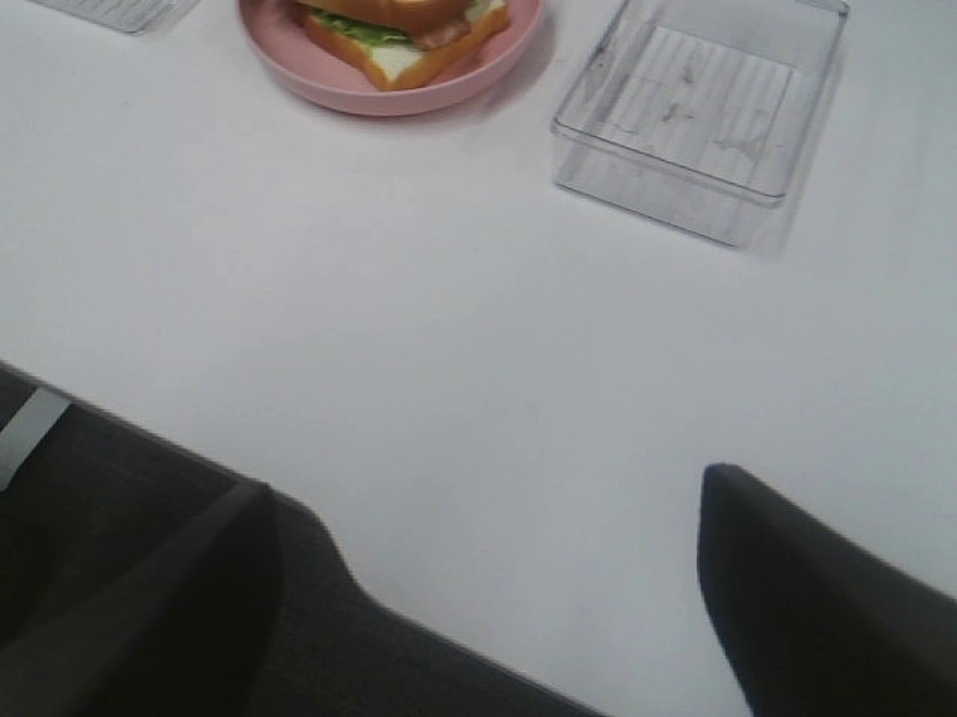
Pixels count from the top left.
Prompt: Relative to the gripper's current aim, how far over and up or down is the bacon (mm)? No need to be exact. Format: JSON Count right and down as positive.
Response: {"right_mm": -7, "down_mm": -81}

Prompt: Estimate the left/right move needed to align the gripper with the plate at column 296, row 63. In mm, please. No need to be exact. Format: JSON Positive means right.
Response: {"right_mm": -111}

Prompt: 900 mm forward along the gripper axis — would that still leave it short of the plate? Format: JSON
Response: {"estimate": false}

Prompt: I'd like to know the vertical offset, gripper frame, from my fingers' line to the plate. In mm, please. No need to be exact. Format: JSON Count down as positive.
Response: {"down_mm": -61}

